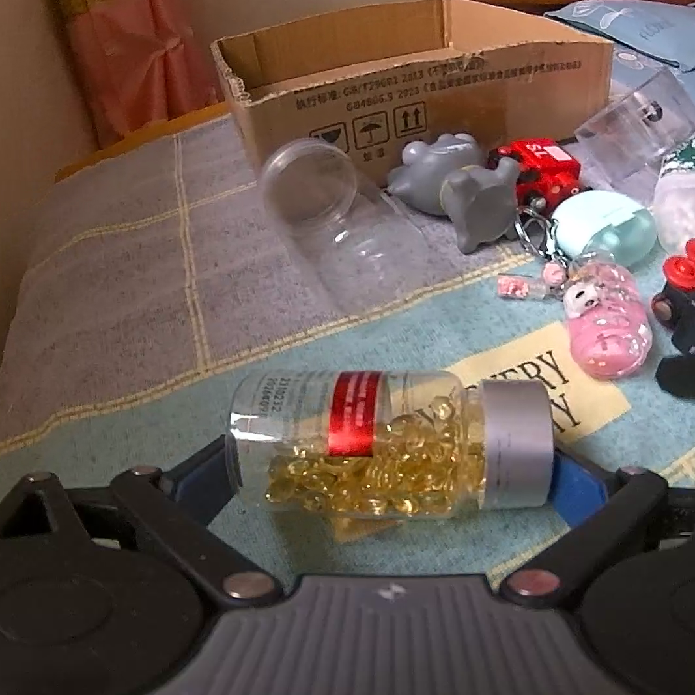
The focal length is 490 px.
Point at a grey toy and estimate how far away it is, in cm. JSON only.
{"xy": [441, 178], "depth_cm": 23.6}
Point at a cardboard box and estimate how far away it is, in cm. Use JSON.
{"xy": [372, 79], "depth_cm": 22.8}
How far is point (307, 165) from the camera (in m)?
0.244
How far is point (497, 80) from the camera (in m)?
0.257
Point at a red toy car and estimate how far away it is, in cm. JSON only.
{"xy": [550, 176], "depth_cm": 24.2}
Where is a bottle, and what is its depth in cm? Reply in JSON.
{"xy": [333, 443], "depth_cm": 12.3}
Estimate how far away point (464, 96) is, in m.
0.257
